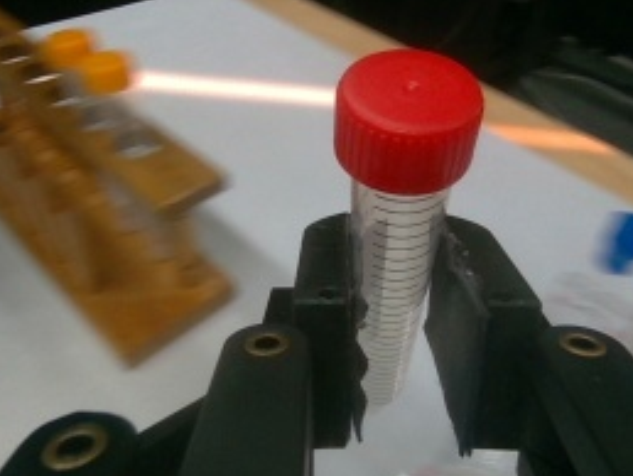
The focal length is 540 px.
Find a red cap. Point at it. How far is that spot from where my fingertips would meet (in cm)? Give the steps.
Where the fingertips would meet: at (382, 263), depth ~ 11.2 cm
Red cap: at (408, 121), depth ~ 5.8 cm
Forward = object depth - fingertip depth = 5.8 - 11.2 = -5.4 cm
Right of the fingertips ~ -0.1 cm
Down from the fingertips ~ -1.9 cm
Distance = sqrt(forward**2 + right**2 + down**2) = sqrt((-5.4)**2 + (-0.1)**2 + (-1.9)**2) = 5.7 cm
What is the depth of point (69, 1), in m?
1.21
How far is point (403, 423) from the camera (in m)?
0.25
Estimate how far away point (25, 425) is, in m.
0.23
